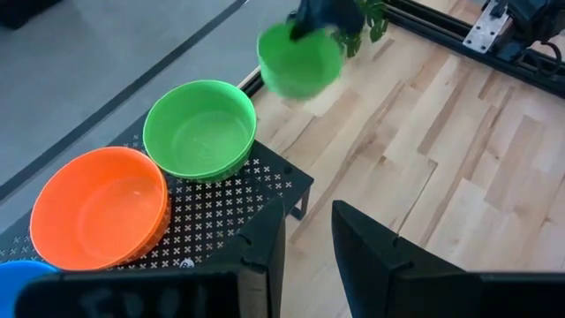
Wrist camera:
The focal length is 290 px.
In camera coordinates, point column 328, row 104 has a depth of 22.1 inches.
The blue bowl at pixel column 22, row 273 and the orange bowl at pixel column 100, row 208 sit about 3.2 inches from each other.
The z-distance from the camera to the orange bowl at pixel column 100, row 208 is 11.9 inches.
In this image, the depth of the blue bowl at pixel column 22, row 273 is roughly 9.4 inches.
